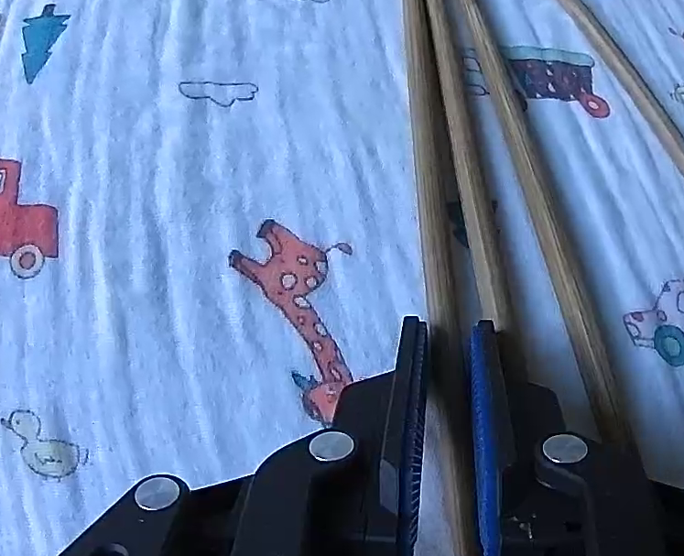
Question: Say which is more distant from the camera: the point at (271, 259) or the point at (296, 504). Tell me briefly.
Answer: It would be the point at (271, 259).

Question: Camera-wise, the point at (386, 492) or the point at (195, 221), which is closer? Tell me briefly.
Answer: Pretty sure it's the point at (386, 492).

Question: Find the depth of the point at (287, 211). Roughly is fine. Tell me briefly.
Answer: Its depth is about 6 in.

Question: Does the point at (364, 160) fall at a range of less than 4 in from the camera?
Answer: no

Question: What's the spatial distance between the point at (645, 239) and the point at (296, 504)? Roughly is fine. Tell me briefly.
Answer: About 5 in.

Question: The point at (645, 239) is how far from the camera? Roughly is fine. Tell me briefly.
Answer: Maybe 6 in.

Question: Compute the norm of the vector from the point at (195, 221) to the point at (287, 211). Roughly is fine. Tell me briefly.
Answer: It's about 1 in.

